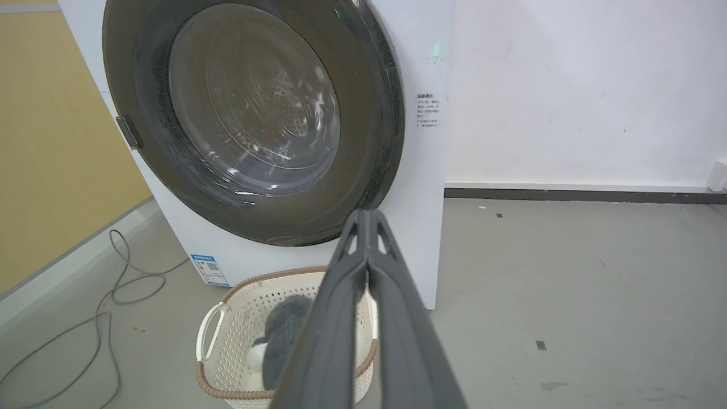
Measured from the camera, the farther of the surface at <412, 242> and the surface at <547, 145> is the surface at <547, 145>.
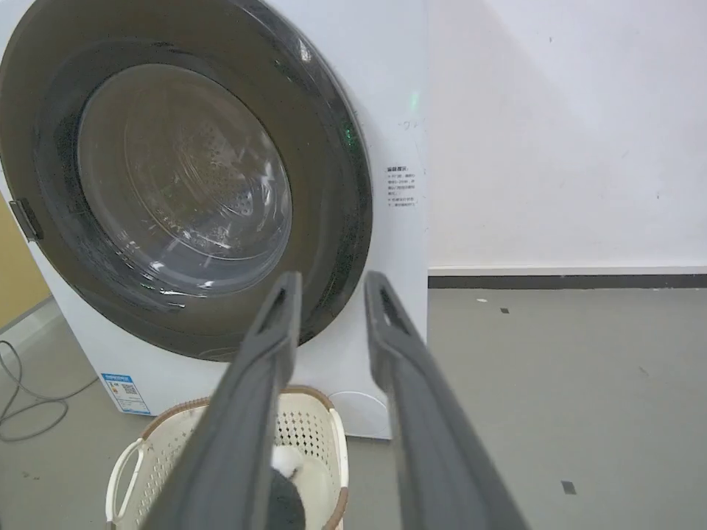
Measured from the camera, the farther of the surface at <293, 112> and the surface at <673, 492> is the surface at <673, 492>.
